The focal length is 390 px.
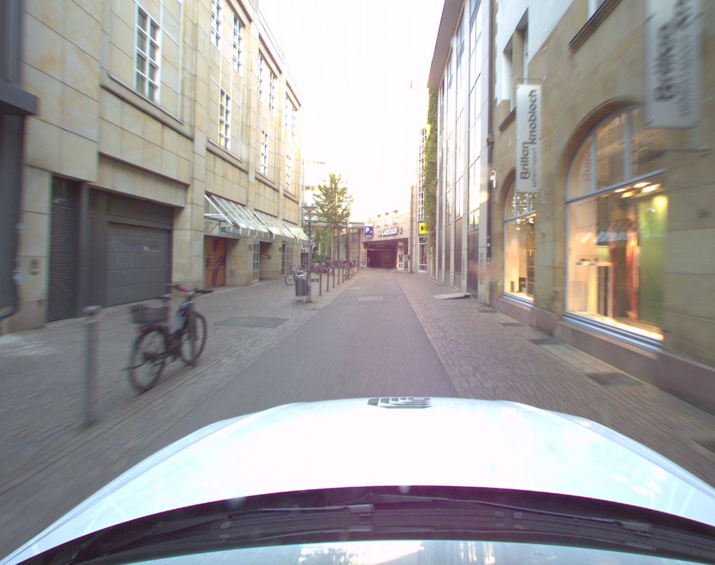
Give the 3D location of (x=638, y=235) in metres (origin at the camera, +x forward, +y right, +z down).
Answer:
(5.37, 4.22, -0.68)

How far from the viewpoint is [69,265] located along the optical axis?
9356mm

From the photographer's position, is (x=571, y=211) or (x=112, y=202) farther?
(x=112, y=202)

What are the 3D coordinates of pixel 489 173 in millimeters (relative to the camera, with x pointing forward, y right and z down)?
(11067, 4004, -3238)

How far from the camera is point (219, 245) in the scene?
18.7 metres

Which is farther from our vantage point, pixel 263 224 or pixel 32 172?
pixel 263 224

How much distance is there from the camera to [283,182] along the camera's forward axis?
2596 cm

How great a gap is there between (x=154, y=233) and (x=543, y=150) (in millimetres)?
11913

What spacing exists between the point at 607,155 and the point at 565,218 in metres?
1.40

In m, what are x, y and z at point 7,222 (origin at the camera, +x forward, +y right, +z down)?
(7.37, -6.10, -1.08)

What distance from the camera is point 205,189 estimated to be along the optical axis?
584 inches

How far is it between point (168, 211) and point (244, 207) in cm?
551

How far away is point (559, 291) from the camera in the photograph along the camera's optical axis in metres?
6.82

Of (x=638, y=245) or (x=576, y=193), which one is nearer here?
(x=638, y=245)

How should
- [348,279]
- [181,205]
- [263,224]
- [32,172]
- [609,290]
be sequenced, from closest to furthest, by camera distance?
[609,290]
[32,172]
[181,205]
[263,224]
[348,279]

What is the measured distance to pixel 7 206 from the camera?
24.1 feet

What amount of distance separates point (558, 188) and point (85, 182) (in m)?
10.2

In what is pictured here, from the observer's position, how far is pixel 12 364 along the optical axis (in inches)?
227

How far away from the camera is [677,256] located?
382 cm

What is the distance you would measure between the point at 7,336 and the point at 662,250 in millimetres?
10265

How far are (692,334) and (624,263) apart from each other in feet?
8.26

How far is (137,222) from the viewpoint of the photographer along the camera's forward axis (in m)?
12.1

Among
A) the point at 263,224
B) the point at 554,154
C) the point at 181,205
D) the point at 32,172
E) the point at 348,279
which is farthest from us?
the point at 348,279
